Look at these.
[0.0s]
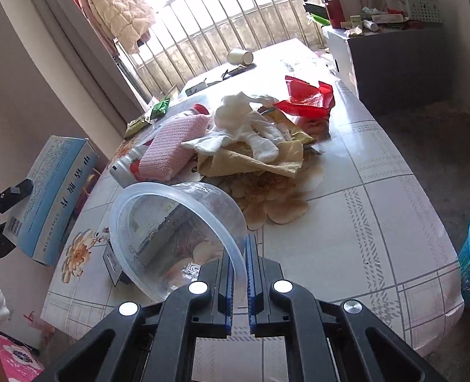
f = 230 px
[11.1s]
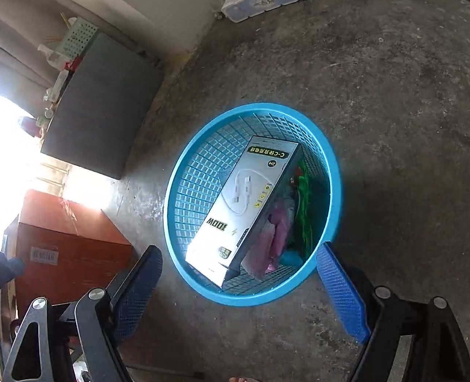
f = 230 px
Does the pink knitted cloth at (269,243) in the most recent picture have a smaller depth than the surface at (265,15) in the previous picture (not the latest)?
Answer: Yes.
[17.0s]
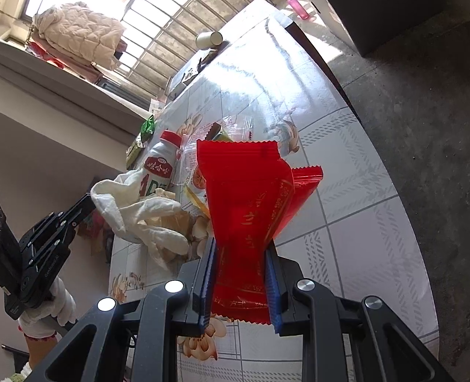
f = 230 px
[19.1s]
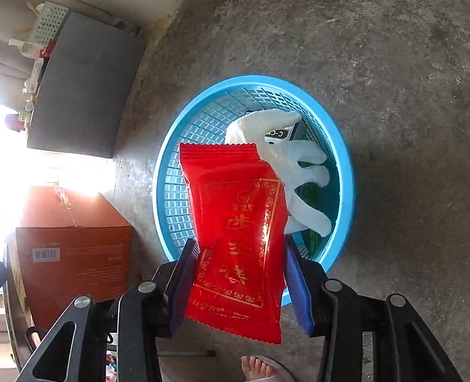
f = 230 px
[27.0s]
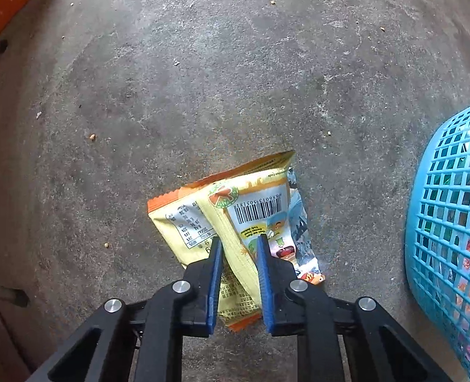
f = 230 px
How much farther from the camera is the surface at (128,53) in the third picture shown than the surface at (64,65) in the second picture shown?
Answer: 1181 millimetres.
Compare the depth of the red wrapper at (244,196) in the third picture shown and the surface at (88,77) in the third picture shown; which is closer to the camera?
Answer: The red wrapper at (244,196) in the third picture shown.
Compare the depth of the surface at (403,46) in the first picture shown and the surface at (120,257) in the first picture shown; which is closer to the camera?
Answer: The surface at (120,257) in the first picture shown.
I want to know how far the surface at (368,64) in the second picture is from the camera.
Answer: 410 millimetres.
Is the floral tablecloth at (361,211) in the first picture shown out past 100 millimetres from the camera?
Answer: Yes.
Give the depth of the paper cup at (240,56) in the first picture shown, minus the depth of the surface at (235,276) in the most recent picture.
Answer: 621 millimetres.
